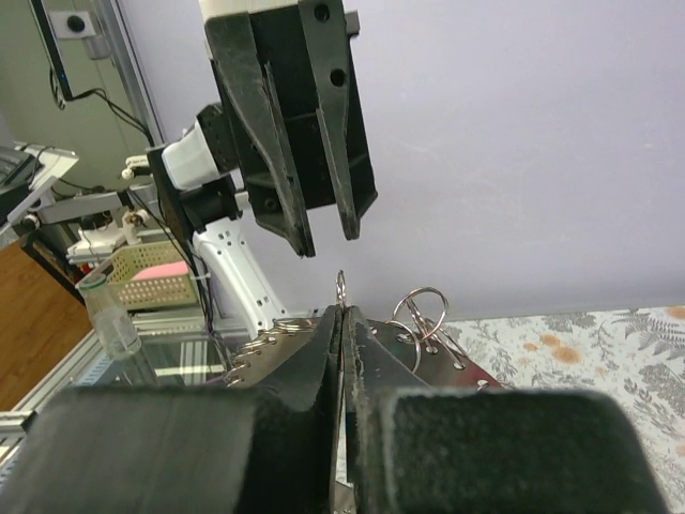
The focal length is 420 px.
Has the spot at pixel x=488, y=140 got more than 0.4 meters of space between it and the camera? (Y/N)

Y

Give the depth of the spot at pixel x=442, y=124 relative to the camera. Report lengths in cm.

69.4 centimeters

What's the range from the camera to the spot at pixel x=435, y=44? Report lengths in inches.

25.1 inches

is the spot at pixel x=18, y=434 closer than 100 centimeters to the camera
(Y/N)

Y

